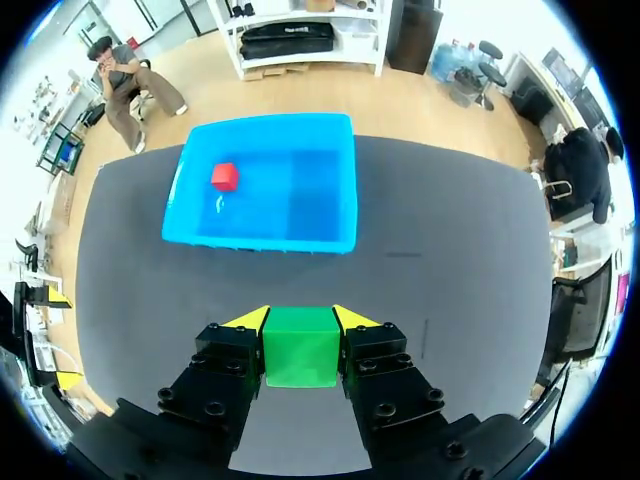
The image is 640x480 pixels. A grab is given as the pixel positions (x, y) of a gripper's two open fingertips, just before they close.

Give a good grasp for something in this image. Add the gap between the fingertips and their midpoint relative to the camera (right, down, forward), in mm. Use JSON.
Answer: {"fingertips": [[263, 229], [263, 268]], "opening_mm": 44, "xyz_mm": [-51, 18, 232]}

